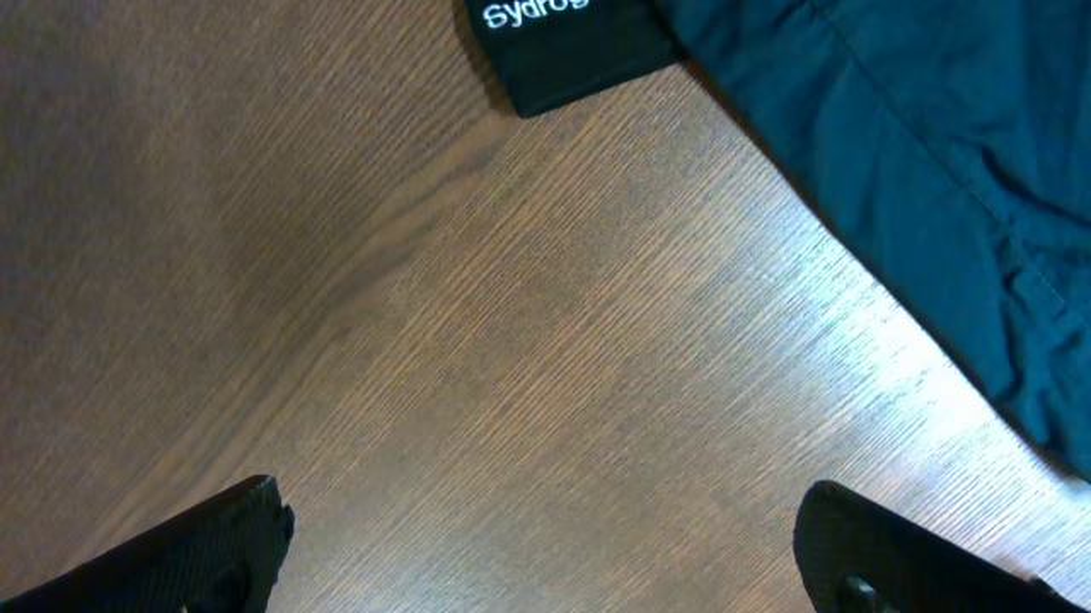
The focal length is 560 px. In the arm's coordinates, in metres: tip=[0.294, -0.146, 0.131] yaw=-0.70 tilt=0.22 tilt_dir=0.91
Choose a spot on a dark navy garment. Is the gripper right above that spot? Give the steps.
Dark navy garment: pixel (911, 101)
Where the gripper would land: (545, 317)
Gap right in the picture ≈ 0.142 m
Gap up in the picture ≈ 0.087 m
Picture right, in the arm's axes = (cos(yaw), sin(yaw)) = (cos(-0.70), sin(-0.70)) = (0.765, -0.644)
Picture up, in the arm's axes = (-sin(yaw), cos(yaw)) = (0.644, 0.765)
Move = gap right * picture right + gap up * picture up = 0.142 * (0.765, -0.644) + 0.087 * (0.644, 0.765) = (0.165, -0.025) m
New position = tip + move = (0.294, -0.146) + (0.165, -0.025) = (0.459, -0.171) m
Distance to move = sqrt(0.165^2 + (-0.025)^2) = 0.167 m
Lined up (within 0.02 m)? 0.167 >= 0.02, so no
